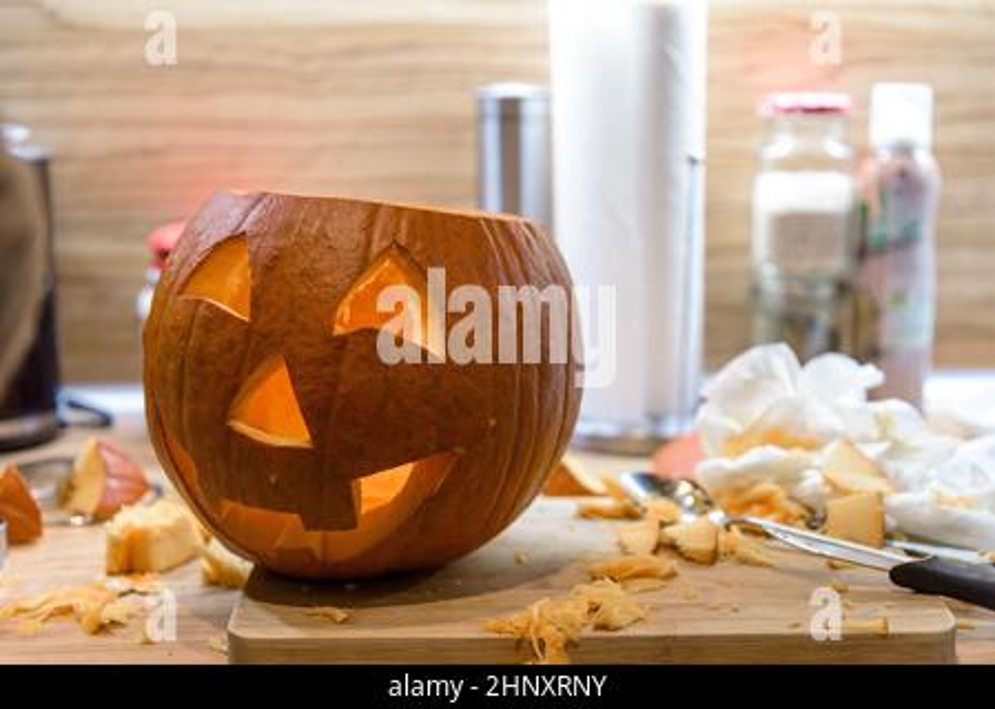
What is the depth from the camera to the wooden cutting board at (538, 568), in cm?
72.6
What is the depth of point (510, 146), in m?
1.232
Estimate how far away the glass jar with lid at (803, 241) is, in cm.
124.0
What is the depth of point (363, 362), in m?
0.742
